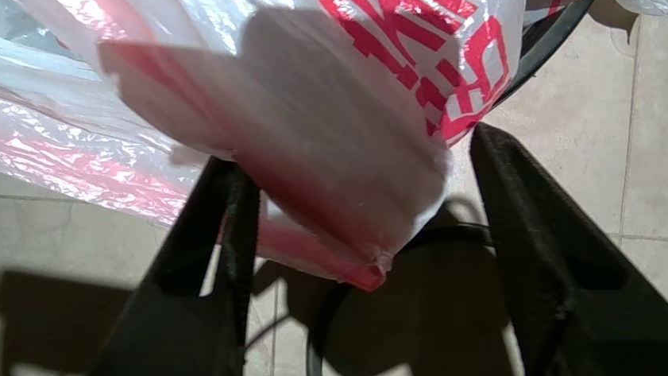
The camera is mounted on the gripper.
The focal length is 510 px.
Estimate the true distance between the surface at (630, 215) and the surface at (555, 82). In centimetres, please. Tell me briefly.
The surface at (630, 215) and the surface at (555, 82) are 13.6 cm apart.
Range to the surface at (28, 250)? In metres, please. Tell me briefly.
From where the picture was taken, the surface at (28, 250) is about 0.463 m away.
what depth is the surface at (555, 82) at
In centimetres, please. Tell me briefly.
The camera is separated from the surface at (555, 82) by 44.3 cm.
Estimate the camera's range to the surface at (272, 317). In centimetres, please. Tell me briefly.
The range from the camera to the surface at (272, 317) is 46.9 cm.
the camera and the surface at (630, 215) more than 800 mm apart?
no
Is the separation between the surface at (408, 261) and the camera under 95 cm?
yes
